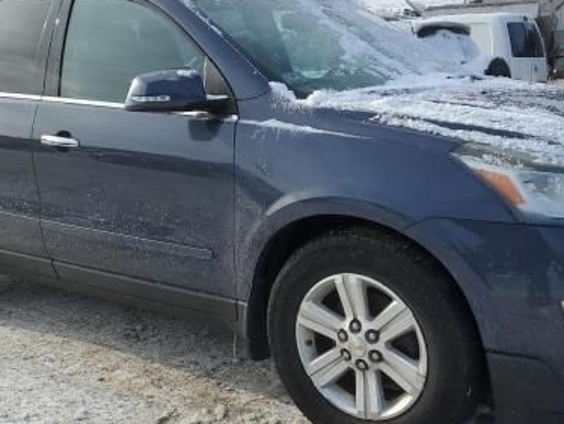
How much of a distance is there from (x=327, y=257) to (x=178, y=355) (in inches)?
50.1

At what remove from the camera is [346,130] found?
2673 mm

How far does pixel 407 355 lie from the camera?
261 cm

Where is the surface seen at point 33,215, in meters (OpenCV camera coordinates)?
(-1.10, 0.01, 3.60)

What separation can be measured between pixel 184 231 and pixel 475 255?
117cm

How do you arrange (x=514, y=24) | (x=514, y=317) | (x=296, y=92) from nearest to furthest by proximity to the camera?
(x=514, y=317), (x=296, y=92), (x=514, y=24)

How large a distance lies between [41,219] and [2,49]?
0.86 m

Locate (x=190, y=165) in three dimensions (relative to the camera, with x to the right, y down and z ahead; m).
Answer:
(-0.34, -0.17, 3.01)

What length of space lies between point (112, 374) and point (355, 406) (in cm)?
123

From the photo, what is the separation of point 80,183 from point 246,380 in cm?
107

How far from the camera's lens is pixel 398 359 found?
259cm

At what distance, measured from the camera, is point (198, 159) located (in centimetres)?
299

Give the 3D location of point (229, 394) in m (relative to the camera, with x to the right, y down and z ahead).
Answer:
(-0.21, 0.73, 3.25)

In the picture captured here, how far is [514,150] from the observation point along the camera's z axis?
2.45 meters

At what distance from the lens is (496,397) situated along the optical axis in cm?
249

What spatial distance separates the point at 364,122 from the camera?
2.66 metres

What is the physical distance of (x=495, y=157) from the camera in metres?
2.44

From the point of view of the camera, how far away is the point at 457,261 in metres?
2.43

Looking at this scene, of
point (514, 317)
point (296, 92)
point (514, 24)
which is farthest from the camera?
point (514, 24)

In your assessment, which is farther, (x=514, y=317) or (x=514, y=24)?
(x=514, y=24)

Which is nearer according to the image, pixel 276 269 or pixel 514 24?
pixel 276 269

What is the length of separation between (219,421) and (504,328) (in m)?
1.16

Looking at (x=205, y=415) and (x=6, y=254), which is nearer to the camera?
(x=205, y=415)
